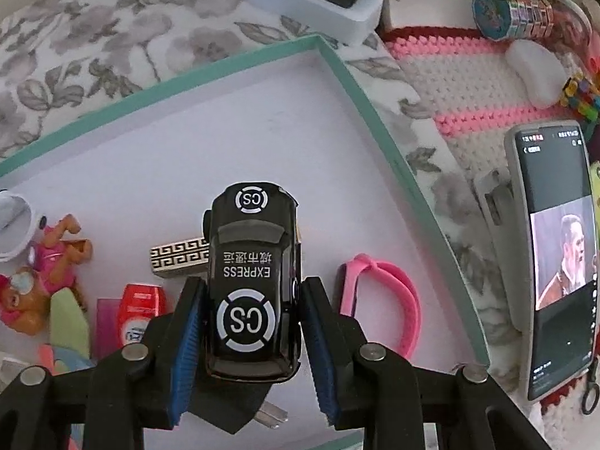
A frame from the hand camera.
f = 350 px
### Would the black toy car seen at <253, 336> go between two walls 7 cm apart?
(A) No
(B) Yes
B

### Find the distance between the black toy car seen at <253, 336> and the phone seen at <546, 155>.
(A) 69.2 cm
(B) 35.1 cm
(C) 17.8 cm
C

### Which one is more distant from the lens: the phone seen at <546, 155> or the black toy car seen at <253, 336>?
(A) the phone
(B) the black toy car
A

